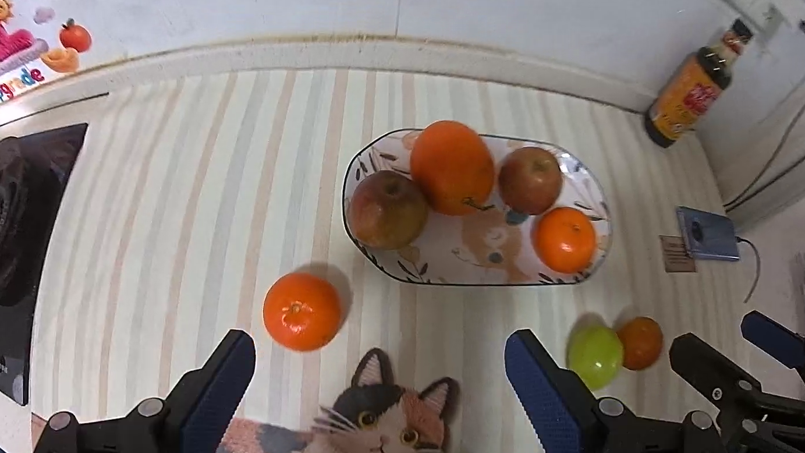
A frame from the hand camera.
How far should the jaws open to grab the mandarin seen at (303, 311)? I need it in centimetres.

6.2 centimetres.

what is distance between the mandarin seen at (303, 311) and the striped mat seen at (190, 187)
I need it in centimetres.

20.2 centimetres.

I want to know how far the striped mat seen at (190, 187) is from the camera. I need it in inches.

13.5 inches.

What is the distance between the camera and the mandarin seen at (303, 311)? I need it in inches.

10.1 inches.

